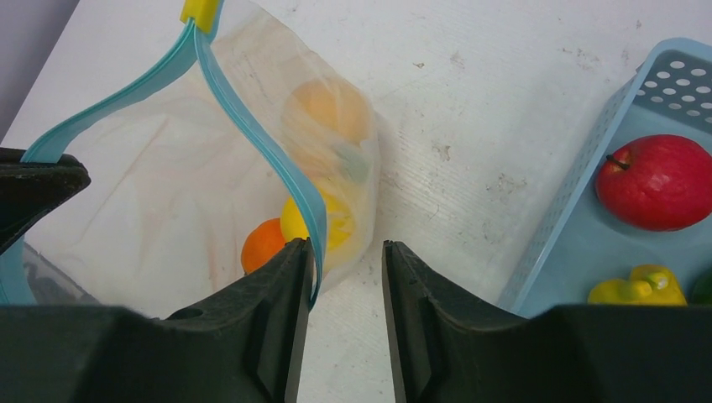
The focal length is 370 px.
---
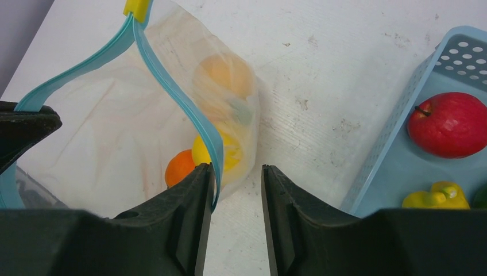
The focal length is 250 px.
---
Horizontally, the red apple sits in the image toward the right.
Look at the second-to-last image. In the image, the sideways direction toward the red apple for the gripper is right.
